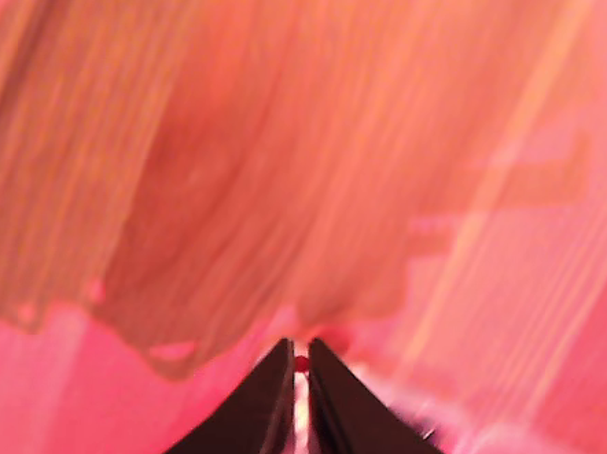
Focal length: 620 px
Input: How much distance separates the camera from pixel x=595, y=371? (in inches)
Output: 7.8
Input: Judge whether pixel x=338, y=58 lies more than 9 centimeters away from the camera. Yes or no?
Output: Yes
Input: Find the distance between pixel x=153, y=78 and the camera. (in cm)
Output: 14.7
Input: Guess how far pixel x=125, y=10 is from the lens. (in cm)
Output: 14.1
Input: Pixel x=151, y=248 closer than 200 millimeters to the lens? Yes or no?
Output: Yes
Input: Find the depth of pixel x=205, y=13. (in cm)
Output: 14.5
